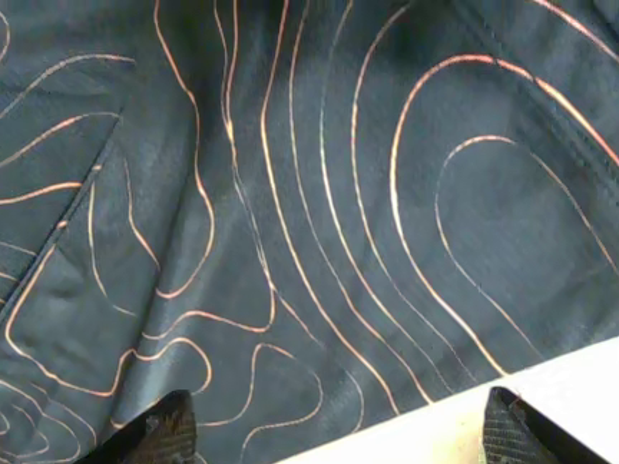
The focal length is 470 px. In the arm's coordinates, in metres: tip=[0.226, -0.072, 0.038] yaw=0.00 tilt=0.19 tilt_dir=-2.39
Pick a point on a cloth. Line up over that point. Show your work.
Cloth: at (301, 208)
Spot straight below the gripper: (362, 279)
Offset right in the picture ~ -0.018 m
Offset up in the picture ~ 0.022 m
Picture right, in the arm's axes = (cos(yaw), sin(yaw)) = (cos(0.00), sin(0.00)) = (1.000, 0.000)
Picture up, in the arm's axes = (-sin(yaw), cos(yaw)) = (0.000, 1.000)
Move = offset right * picture right + offset up * picture up = -0.018 * (1.000, 0.000) + 0.022 * (0.000, 1.000) = (-0.018, 0.022) m
Target = tip + move = (0.226, -0.072) + (-0.018, 0.022) = (0.208, -0.050) m
Distance to move = sqrt((-0.018)**2 + 0.022**2) = 0.028 m
Lined up before the move (within 0.02 m)? 0.028 >= 0.02, so no
